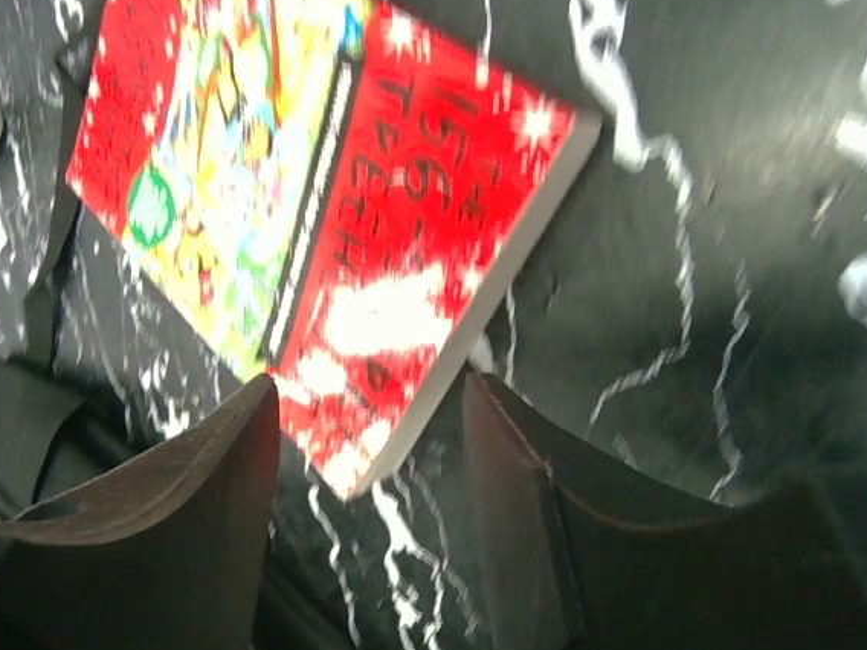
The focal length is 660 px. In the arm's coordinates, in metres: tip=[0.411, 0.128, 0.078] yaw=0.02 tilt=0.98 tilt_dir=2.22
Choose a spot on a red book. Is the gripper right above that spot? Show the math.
Red book: pixel (324, 168)
Going straight down, the gripper lands at: (461, 346)
Gap right in the picture ~ -0.045 m
Gap up in the picture ~ 0.050 m
Picture right, in the arm's axes = (cos(yaw), sin(yaw)) = (cos(0.02), sin(0.02)) = (1.000, 0.020)
Picture up, in the arm's axes = (-sin(yaw), cos(yaw)) = (-0.020, 1.000)
Move = gap right * picture right + gap up * picture up = -0.045 * (1.000, 0.020) + 0.050 * (-0.020, 1.000) = (-0.046, 0.049) m
New position = tip + move = (0.411, 0.128) + (-0.046, 0.049) = (0.365, 0.177) m
Distance to move = sqrt((-0.046)**2 + 0.049**2) = 0.067 m
Lined up (within 0.02 m)? 0.067 >= 0.02, so no
